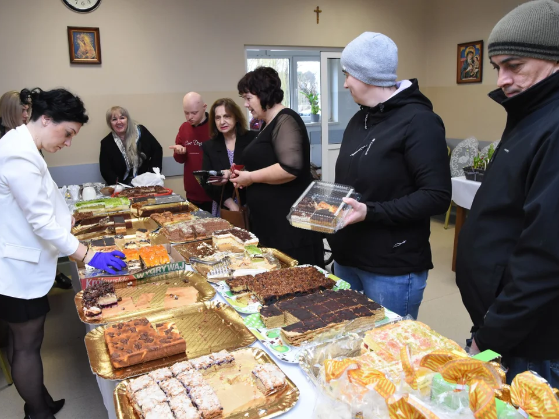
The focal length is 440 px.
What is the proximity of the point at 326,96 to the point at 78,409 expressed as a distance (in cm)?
494

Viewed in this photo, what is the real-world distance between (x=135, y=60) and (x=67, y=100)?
3433mm

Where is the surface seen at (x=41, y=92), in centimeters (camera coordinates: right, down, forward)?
(-102, -50, 190)

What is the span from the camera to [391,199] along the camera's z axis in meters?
1.81

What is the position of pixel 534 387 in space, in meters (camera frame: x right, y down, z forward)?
(0.47, 0.33, 0.83)

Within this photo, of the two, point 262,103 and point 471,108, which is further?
point 471,108

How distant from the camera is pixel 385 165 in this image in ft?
5.78

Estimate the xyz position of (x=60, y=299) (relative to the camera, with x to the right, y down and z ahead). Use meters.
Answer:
(-1.97, 0.82, 3.98)

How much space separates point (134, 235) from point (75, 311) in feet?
4.81

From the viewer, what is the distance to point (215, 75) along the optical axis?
5457 millimetres

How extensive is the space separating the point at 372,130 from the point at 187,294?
1.03 m

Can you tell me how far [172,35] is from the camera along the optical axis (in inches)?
203

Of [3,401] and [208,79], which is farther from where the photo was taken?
[208,79]

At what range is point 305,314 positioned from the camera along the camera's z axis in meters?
1.53

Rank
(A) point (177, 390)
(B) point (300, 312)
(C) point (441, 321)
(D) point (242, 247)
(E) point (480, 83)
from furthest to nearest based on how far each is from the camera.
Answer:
(E) point (480, 83), (C) point (441, 321), (D) point (242, 247), (B) point (300, 312), (A) point (177, 390)

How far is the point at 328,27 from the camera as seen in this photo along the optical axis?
6097 millimetres

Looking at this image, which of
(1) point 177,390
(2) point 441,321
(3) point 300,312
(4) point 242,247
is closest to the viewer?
(1) point 177,390

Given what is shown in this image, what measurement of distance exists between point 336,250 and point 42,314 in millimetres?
1388

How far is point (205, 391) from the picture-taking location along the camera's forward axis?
118 cm

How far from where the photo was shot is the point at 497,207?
1.31 m

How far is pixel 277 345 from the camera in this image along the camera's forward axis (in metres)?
1.44

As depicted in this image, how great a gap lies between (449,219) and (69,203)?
16.5 feet
